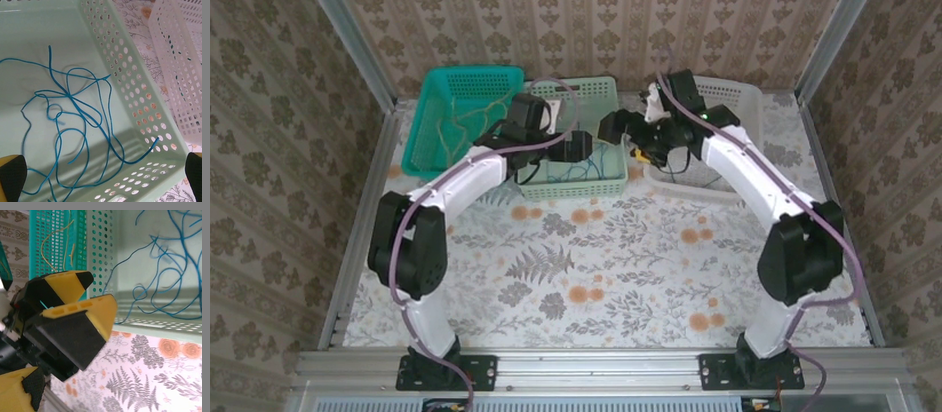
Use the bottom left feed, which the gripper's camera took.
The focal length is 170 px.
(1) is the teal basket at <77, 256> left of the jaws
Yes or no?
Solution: Yes
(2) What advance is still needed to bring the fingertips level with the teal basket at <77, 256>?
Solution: 263 millimetres
